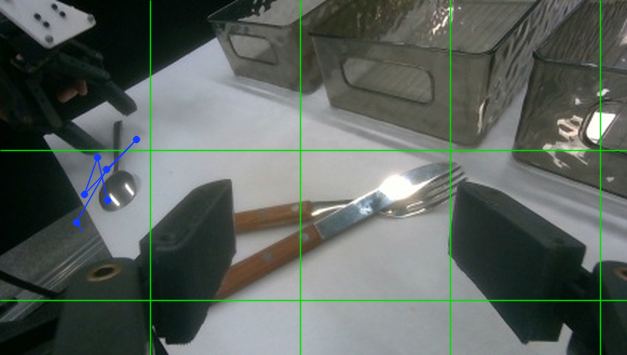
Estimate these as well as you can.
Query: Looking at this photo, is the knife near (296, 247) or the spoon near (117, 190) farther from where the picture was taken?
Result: The spoon
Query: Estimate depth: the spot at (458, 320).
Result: 16.5 cm
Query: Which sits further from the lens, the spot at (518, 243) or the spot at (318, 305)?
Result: The spot at (318, 305)
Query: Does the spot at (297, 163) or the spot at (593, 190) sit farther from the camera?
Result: The spot at (297, 163)
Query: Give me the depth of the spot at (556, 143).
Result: 19.0 cm
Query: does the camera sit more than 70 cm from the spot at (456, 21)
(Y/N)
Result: N
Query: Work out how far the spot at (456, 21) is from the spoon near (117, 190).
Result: 41.7 cm
